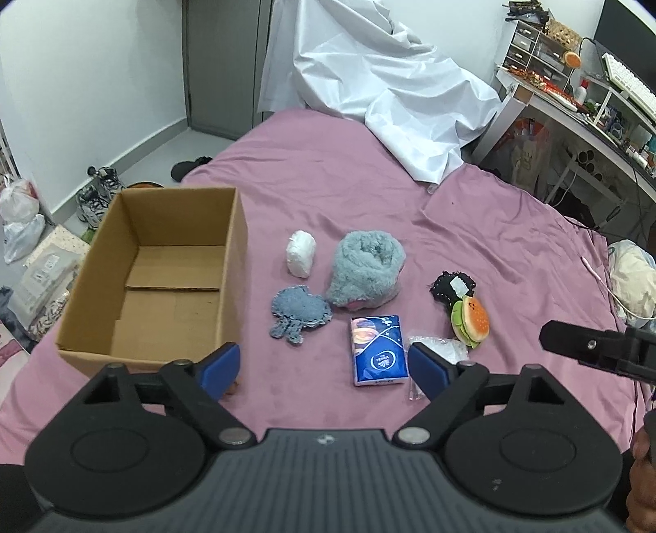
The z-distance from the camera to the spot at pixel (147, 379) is 81 mm.
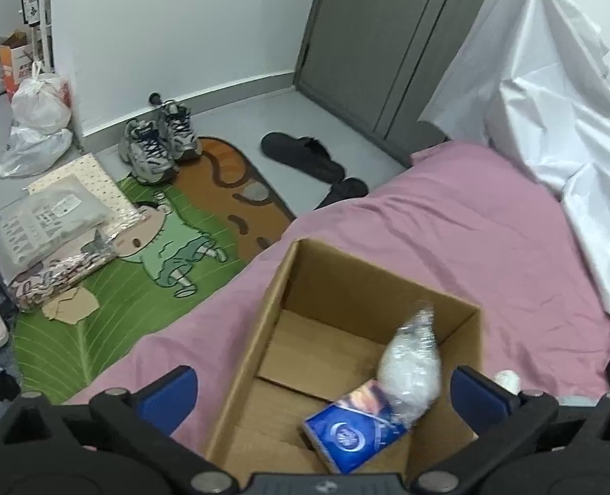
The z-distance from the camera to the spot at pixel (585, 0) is 654 mm.
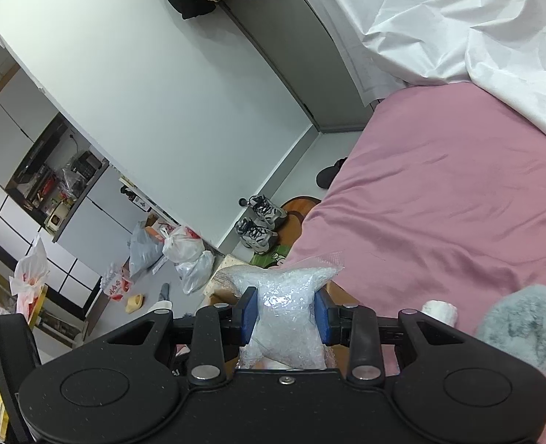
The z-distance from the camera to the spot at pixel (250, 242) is 1192 mm.
